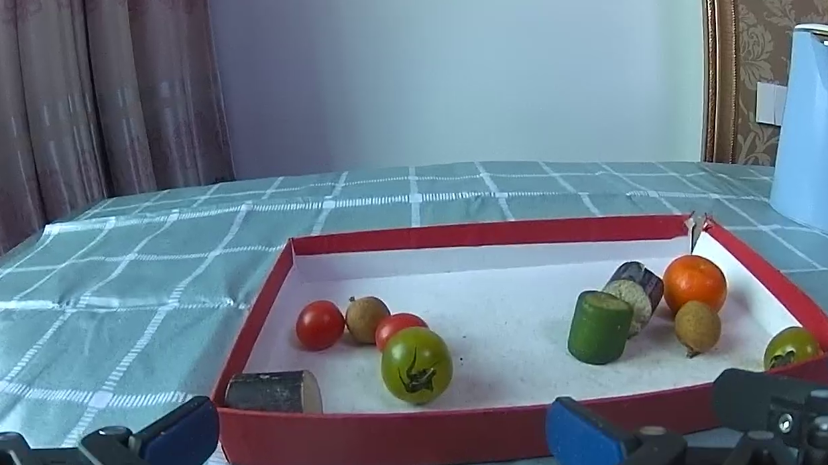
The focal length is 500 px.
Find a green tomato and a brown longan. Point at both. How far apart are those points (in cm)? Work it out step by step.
Green tomato: at (416, 366), depth ~ 21.7 cm
Brown longan: at (365, 318), depth ~ 27.1 cm
Offset across the image ~ 3.0 cm
Depth offset = 27.1 - 21.7 = 5.4 cm
Total distance = sqrt(offset across the image**2 + depth offset**2) = sqrt(3.0**2 + 5.4**2) = 6.2 cm
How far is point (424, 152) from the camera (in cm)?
121.7
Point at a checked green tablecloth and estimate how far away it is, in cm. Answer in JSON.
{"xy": [62, 291], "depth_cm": 38.0}
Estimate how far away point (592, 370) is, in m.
0.244
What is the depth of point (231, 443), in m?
0.194
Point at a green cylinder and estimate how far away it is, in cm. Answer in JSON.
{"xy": [597, 325], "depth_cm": 24.2}
